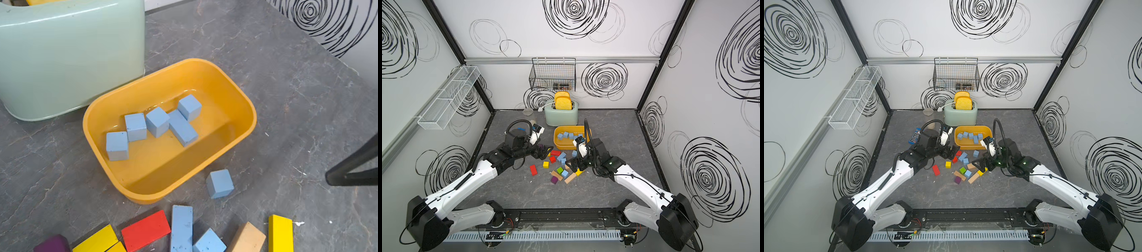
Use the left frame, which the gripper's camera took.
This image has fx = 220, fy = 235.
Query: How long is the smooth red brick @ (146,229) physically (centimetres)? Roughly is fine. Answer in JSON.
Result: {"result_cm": 6}
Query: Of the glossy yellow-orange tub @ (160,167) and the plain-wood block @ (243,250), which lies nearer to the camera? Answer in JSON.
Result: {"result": "plain-wood block"}
